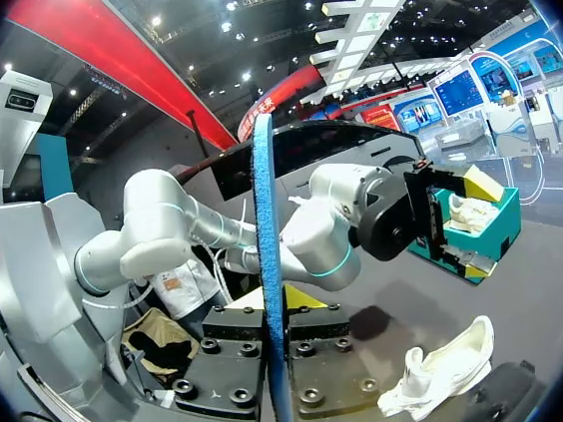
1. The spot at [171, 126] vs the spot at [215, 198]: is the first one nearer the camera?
no
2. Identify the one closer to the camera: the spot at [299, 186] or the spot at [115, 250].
the spot at [115, 250]
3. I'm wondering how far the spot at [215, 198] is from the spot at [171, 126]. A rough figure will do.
approximately 487 centimeters
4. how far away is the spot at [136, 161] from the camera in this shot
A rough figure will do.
approximately 543 centimeters
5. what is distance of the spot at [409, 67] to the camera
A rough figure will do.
approximately 573 centimeters
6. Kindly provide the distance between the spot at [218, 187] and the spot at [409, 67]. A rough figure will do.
approximately 854 centimeters
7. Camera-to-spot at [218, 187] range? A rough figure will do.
approximately 263 centimeters
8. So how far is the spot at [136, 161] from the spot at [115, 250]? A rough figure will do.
approximately 689 centimeters
